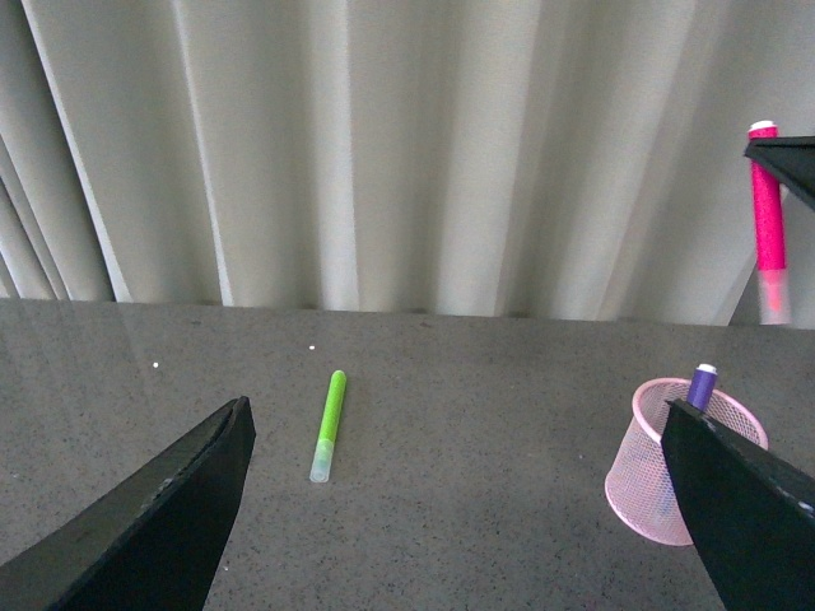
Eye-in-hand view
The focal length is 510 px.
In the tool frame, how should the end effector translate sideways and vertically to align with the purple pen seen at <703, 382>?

Move the gripper 21.8 centimetres right and 17.0 centimetres down.

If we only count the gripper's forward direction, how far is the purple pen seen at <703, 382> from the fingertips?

22.9 centimetres ahead.

